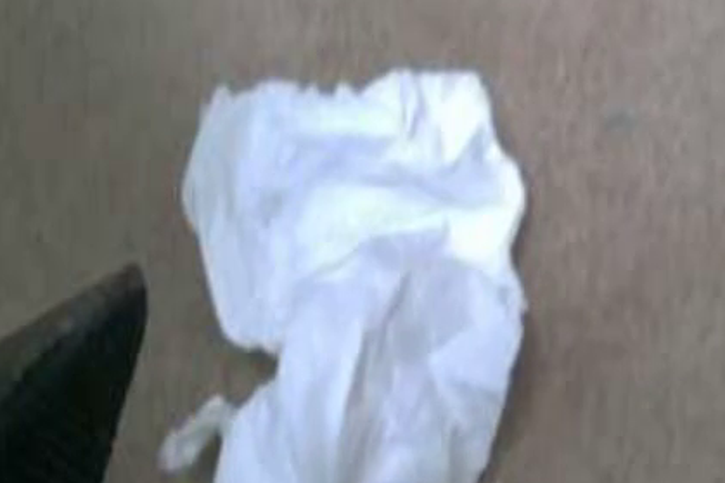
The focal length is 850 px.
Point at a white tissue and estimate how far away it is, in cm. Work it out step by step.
Location: (352, 212)
Edge pixels: (219, 317), (519, 344)
Apparent size = sqrt((519 - 219)^2 + (344 - 317)^2) = 301 px
Real size ≈ 7.2 cm
Distance from the camera = focal length * real size / apparent size = 850 * 7.2 / 301 = 20.3 cm
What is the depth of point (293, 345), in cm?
17.9
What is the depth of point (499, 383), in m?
0.20
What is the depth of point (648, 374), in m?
0.22
